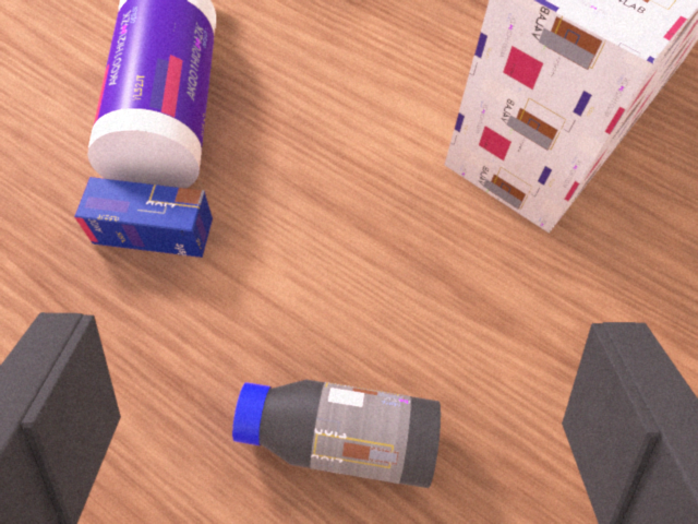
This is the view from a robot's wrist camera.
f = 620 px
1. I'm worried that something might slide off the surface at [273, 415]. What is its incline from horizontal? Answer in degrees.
25
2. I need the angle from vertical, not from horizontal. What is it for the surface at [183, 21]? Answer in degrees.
53
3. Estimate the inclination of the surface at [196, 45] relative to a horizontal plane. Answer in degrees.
58
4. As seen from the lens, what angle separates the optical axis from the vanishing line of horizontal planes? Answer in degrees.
62
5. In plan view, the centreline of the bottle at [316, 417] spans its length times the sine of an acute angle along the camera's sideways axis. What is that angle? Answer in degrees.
84
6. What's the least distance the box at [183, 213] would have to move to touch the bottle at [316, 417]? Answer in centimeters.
9.3
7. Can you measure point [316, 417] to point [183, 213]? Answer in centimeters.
14.5
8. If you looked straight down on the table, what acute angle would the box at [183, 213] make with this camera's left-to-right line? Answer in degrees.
7
